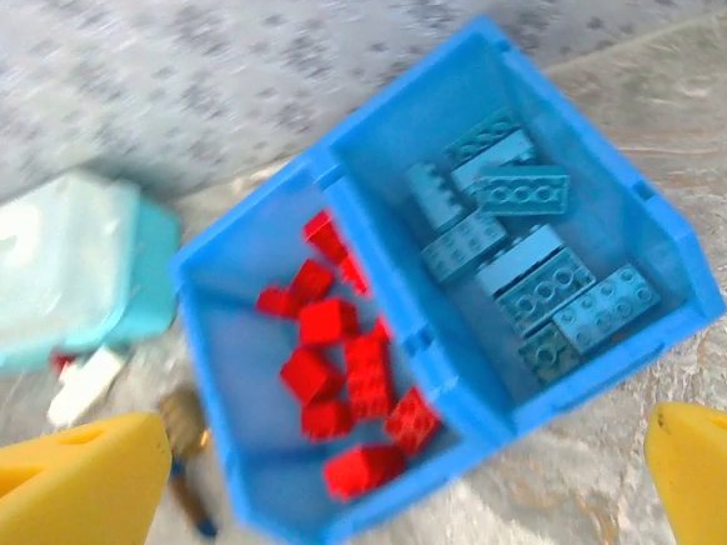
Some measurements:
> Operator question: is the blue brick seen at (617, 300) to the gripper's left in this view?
no
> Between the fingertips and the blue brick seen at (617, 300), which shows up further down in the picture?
the fingertips
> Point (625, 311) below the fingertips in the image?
no
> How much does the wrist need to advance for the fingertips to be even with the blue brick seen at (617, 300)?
0.209m
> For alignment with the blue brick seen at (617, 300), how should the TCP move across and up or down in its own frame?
0.145m to the right / 0.100m down
